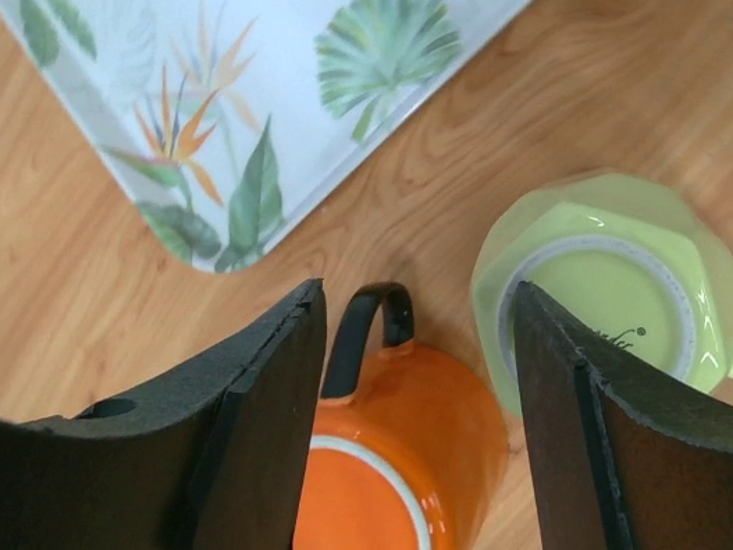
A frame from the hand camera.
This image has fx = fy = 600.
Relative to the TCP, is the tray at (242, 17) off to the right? No
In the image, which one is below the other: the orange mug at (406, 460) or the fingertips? The orange mug at (406, 460)
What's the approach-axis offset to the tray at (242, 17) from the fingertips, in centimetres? 18.1 cm
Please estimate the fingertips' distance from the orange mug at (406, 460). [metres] 0.079 m
